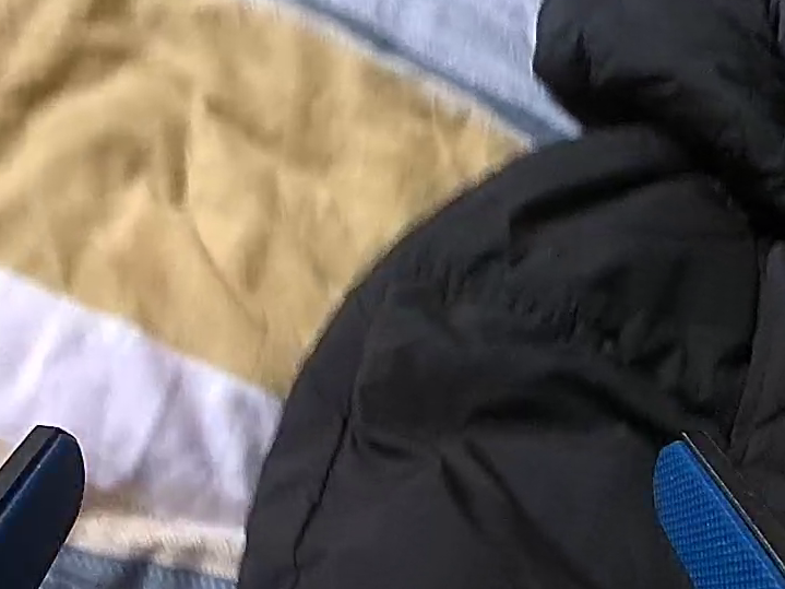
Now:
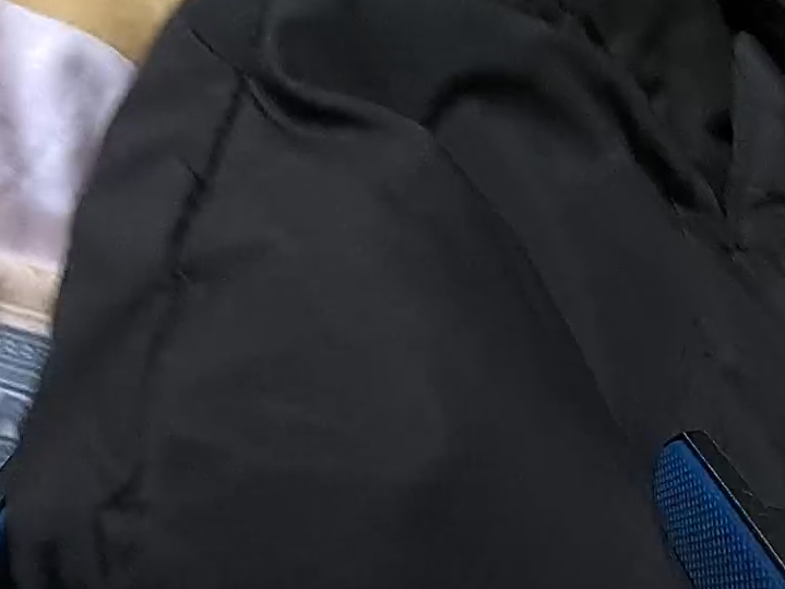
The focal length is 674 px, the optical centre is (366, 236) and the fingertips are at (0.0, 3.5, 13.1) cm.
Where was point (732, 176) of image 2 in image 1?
[744, 400]
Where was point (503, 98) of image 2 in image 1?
[511, 418]
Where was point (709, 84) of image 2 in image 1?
[722, 325]
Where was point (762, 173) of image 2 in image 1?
[774, 388]
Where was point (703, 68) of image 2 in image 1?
[716, 313]
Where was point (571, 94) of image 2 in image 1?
[564, 404]
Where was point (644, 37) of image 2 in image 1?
[653, 311]
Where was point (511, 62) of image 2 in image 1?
[517, 394]
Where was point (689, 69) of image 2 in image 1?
[701, 320]
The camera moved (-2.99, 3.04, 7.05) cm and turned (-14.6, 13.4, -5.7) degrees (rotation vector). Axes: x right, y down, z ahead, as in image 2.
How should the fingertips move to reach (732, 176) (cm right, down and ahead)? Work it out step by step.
In image 1: (744, 400)
Lens distortion: noticeable, but triangulation still works here
Without the rotation = (744, 400) rotated by (14.6, -13.4, 5.7) degrees = (542, 243)
Parallax in x = 542 − 732 = -190 px
Pixels from centre = 542 − 366 = 176 px
Depth = (focal length × move right − pixels from centre × move ahead) ÷ parallax = (674 × (-2.99) − 176 × 7.05) ÷ (-190) = (-2015.26 − 1240.8) ÷ (-190) = -3256.06 ÷ (-190) = 17.1 cm
Right of the camera ≈ 10.4 cm
Down from the camera ≈ -1.7 cm
From the fingertips = (right, down, depth) − fingertips = (10.4, -1.7, 17.1) − (0.0, 3.5, 13.1) = (10.4, -5.2, 4.0) cm
If I closed now, would that point be between the fingertips? no
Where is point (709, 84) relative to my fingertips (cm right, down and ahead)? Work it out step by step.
In image 1: (722, 325)
Lens distortion: noticeable, but triangulation still works here
Without the rotation = (722, 325) rotated by (14.6, -13.4, 5.7) degrees = (537, 176)
Parallax in x = 537 − 709 = -172 px
Pixels from centre = 537 − 366 = 171 px
Depth = (focal length × move right − pixels from centre × move ahead) ÷ parallax = (674 × (-2.99) − 171 × 7.05) ÷ (-172) = (-2015.26 − 1205.55) ÷ (-172) = -3220.81 ÷ (-172) = 18.7 cm
Right of the camera ≈ 10.7 cm
Down from the camera ≈ -4.8 cm
From the fingertips = (right, down, depth) − fingertips = (10.7, -4.8, 18.7) − (0.0, 3.5, 13.1) = (10.7, -8.3, 5.6) cm
If I closed now, would that point be between the fingertips? no
